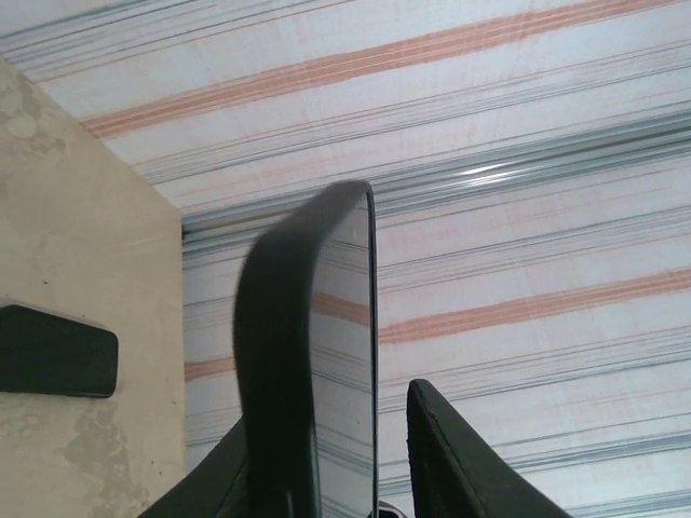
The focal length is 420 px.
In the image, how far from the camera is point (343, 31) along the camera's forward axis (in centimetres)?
46.7

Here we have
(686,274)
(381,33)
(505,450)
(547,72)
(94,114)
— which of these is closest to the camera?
(381,33)

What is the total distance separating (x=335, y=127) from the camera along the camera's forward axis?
617 mm

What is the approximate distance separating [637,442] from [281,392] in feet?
2.440

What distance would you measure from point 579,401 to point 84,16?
79.6 centimetres

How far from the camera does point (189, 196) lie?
720mm

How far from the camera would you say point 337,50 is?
0.487 meters

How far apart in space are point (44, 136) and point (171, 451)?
1.414 feet

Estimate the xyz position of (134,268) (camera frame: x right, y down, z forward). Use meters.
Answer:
(-0.287, 0.017, 0.581)

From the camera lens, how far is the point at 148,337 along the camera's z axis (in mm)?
581

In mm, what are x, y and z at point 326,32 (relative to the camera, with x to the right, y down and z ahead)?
(-16, -248, 464)

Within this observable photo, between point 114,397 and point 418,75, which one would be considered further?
point 418,75

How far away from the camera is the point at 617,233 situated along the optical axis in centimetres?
71.2

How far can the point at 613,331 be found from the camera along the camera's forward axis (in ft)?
2.171

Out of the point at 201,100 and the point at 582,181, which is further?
the point at 582,181

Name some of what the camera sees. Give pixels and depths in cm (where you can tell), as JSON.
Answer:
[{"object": "phone", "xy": [343, 356]}, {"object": "striped wall", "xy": [518, 140], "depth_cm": 71.4}]

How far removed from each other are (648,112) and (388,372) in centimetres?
61.5

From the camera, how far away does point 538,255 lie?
28.28 inches
